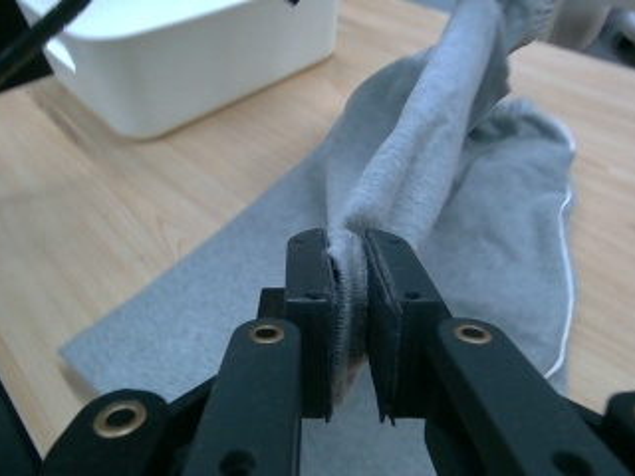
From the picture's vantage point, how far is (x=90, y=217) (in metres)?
0.314

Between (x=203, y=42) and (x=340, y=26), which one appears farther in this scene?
(x=340, y=26)

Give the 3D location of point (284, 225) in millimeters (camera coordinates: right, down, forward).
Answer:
(-23, -9, 306)

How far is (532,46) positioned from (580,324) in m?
0.375

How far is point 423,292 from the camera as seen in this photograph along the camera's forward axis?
0.079 metres

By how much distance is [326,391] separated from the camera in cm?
8.1

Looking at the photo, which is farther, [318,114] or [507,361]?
[318,114]

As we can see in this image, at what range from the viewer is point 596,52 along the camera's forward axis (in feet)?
5.718

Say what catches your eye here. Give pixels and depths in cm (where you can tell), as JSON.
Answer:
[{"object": "cloth", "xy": [413, 169]}, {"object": "bin", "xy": [185, 60], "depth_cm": 34.7}]

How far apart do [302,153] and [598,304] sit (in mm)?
236

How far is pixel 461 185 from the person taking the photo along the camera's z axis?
0.304 metres

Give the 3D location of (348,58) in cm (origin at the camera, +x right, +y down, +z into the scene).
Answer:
(3.4, -20.0, 47.9)

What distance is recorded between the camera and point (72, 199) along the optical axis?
328mm

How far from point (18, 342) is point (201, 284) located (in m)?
0.109

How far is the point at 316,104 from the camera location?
0.417 meters

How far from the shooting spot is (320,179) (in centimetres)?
33.5

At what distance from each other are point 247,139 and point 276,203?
89 millimetres

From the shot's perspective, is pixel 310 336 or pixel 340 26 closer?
pixel 310 336
